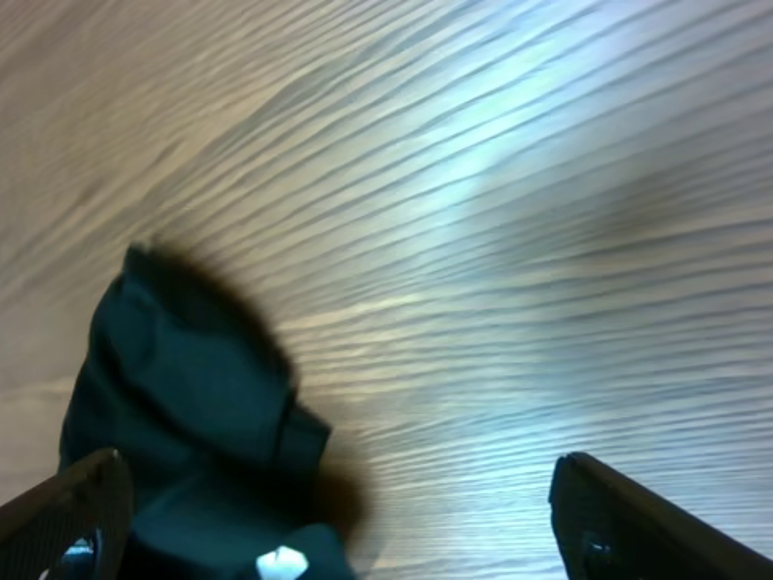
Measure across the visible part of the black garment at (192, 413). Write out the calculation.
True size ~ 15.9 cm
Endpoints: (68, 412), (311, 415)
Size in the image = sqrt((311 - 68)**2 + (415 - 412)**2) = 243 px
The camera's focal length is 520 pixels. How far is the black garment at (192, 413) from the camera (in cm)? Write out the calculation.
Depth = focal length * true size / size in the image = 520 * 15.9 / 243 = 34.0 cm
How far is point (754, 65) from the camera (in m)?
0.191
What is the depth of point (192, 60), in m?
0.280
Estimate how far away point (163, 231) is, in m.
0.321
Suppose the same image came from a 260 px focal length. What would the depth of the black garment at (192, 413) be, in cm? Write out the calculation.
Depth = focal length * true size / size in the image = 260 * 15.9 / 243 = 17.0 cm
